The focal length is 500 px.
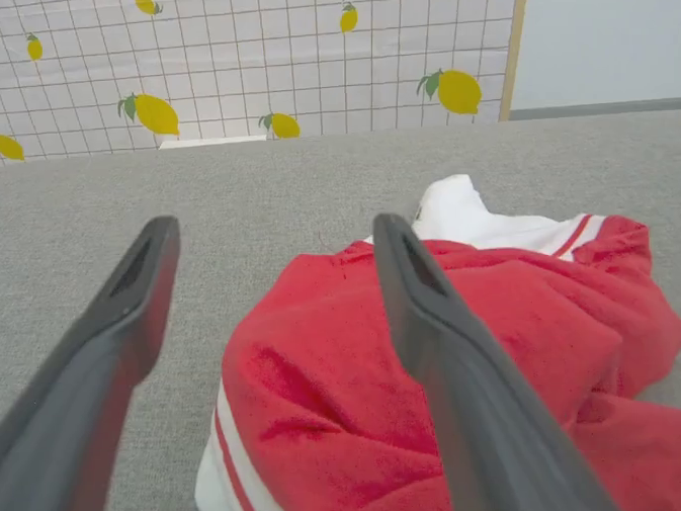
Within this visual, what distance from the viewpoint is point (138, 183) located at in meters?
0.381

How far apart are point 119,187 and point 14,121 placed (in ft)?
2.414

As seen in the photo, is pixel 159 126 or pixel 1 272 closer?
pixel 1 272

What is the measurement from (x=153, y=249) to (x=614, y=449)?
0.156 metres

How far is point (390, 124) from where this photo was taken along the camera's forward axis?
97.0 centimetres

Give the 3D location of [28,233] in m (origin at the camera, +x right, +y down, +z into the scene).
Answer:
(-0.227, -0.015, 0.329)

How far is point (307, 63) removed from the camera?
34.56 inches

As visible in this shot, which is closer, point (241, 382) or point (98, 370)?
point (98, 370)

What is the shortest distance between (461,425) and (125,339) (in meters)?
0.049

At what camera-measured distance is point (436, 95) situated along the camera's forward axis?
94.5 centimetres

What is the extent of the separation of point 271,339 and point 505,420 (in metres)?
0.111

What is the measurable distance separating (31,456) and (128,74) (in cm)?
95.3

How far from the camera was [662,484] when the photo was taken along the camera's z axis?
0.171m

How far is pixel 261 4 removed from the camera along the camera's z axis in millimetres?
804

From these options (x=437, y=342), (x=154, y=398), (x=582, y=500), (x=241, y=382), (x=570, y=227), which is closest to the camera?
(x=582, y=500)

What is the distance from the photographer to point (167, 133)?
93.7cm

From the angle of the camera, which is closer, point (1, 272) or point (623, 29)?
point (1, 272)

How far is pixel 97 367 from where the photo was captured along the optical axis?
6.7cm

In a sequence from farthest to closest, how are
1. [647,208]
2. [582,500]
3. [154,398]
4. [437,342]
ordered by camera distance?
[647,208], [154,398], [437,342], [582,500]

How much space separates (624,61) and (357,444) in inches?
49.37

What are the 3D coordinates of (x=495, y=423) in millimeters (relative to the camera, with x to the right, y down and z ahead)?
(19, 21, 68)

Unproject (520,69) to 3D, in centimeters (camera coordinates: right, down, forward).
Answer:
(39.3, -41.3, 111.6)

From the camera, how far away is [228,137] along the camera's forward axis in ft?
3.121
